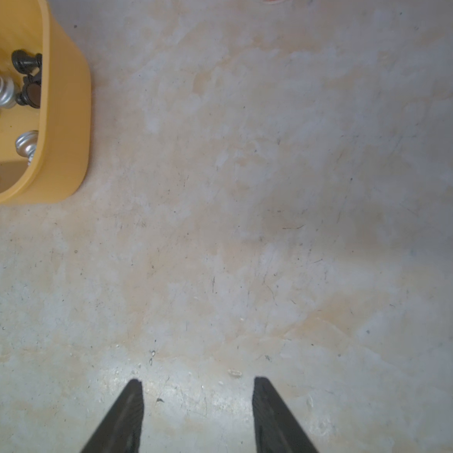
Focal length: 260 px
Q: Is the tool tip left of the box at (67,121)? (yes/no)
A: No.
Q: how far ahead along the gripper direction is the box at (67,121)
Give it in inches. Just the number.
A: 6.2
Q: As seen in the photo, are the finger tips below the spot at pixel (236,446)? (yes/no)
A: No.
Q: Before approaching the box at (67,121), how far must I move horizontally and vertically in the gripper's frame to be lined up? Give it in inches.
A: left by 4.2, up by 2.7
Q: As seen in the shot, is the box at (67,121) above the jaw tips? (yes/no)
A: Yes.
